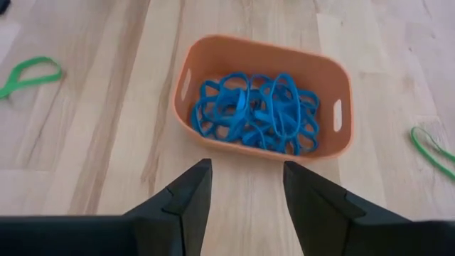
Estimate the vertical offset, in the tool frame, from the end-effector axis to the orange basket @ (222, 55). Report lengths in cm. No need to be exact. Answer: 4cm up
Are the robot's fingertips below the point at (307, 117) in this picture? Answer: yes
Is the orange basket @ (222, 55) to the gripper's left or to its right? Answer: left
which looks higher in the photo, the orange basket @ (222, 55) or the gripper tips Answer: the orange basket @ (222, 55)
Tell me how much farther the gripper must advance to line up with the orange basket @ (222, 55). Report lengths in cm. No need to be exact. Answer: 15cm
